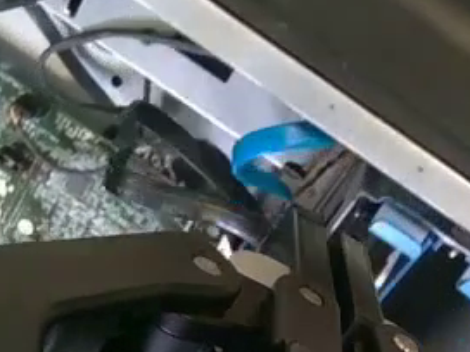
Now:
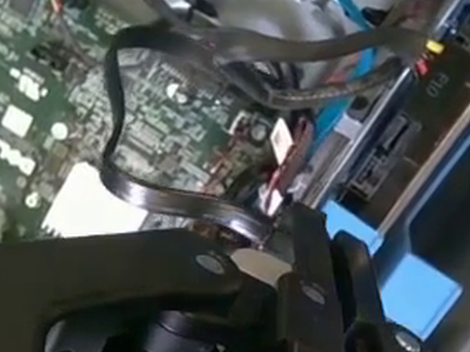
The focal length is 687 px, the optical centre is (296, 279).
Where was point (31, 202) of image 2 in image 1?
hidden
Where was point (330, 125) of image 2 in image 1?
hidden
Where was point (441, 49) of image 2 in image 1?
hidden
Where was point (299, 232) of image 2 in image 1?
on the gripper
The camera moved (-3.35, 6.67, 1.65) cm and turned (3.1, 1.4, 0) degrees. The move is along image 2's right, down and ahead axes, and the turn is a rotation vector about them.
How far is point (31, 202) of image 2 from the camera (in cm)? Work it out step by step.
In image 1: hidden, so can't triangulate
Depth by eye ≈ 36.5 cm
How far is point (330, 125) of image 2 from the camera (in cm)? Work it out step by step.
In image 1: hidden, so can't triangulate
Depth by eye ≈ 25.5 cm
